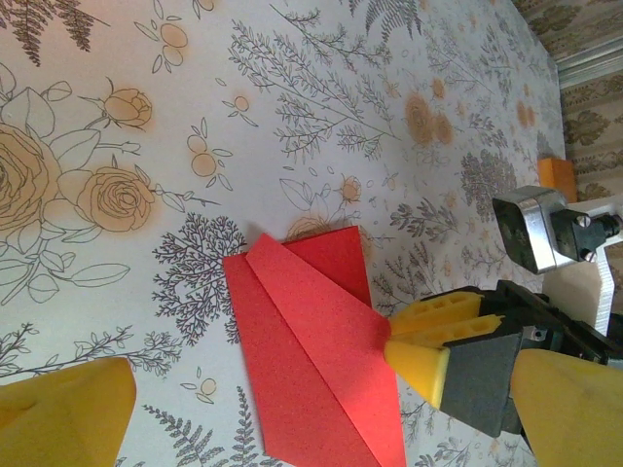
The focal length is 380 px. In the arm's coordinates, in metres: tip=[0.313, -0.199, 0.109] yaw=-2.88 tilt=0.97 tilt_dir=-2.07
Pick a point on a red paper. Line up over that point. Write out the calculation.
Red paper: at (325, 394)
Spot straight below the gripper: (166, 347)
Error right in the image ≈ 0.088 m
Error up in the image ≈ -0.033 m
Image right, in the arm's axes = (cos(yaw), sin(yaw)) = (cos(-2.88), sin(-2.88)) = (-0.966, -0.259)
Image up, in the arm's axes = (-sin(yaw), cos(yaw)) = (0.259, -0.966)
Move = error right · image right + error up · image up = 0.088 · (-0.966, -0.259) + (-0.033) · (0.259, -0.966) = (-0.094, 0.009) m
New position = tip + move = (0.313, -0.199) + (-0.094, 0.009) = (0.219, -0.190) m
Length of the move = √((-0.094)² + 0.009²) = 0.094 m
Already lined up (within 0.02 m)? 0.094 ≥ 0.02, so no
